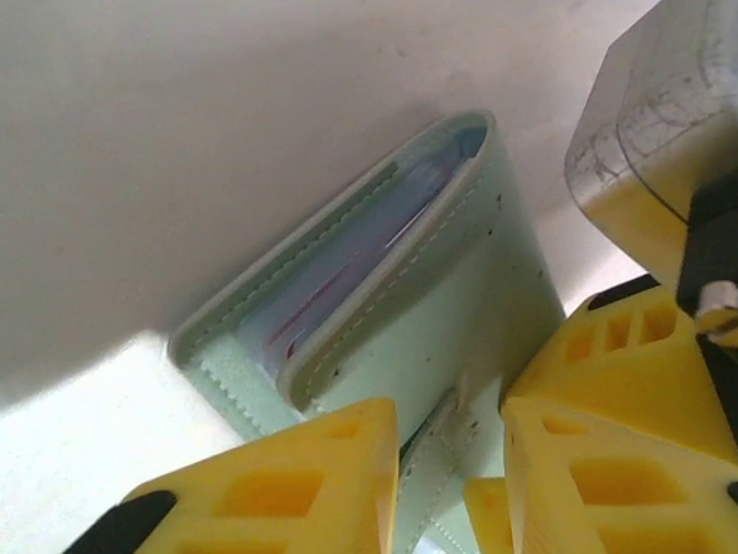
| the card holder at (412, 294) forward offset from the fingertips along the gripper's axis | 2.5cm. |
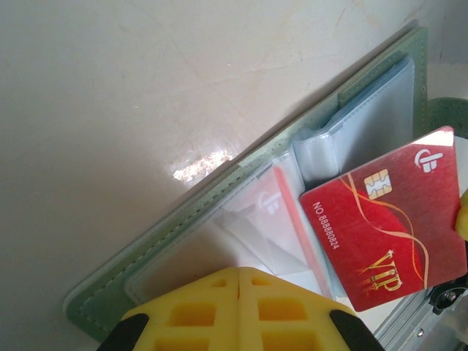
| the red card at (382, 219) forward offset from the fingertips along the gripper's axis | 2.0cm. |
